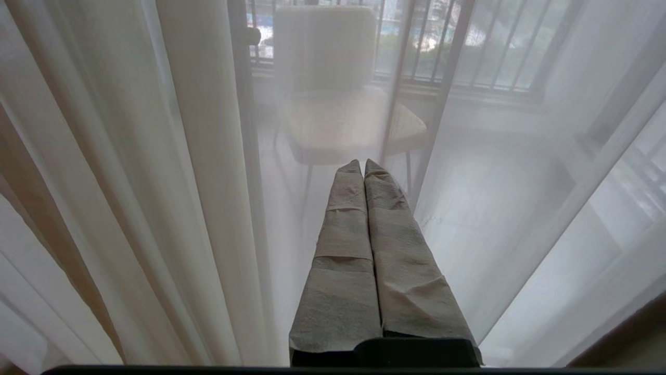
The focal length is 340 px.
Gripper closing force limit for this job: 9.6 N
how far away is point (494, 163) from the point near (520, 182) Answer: 5.5 centimeters
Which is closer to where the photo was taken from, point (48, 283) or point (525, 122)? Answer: Point (525, 122)
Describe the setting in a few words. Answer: indoors, by a bright window or balcony
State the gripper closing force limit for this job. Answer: The gripper closing force limit is 9.6 N.
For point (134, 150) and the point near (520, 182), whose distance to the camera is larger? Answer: The point near (520, 182)
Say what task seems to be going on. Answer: The gripper is facing the curtains, perhaps to open or close them, but it isn't holding anything yet.
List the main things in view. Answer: curtains, a chair, a window with railings, gripper fingers
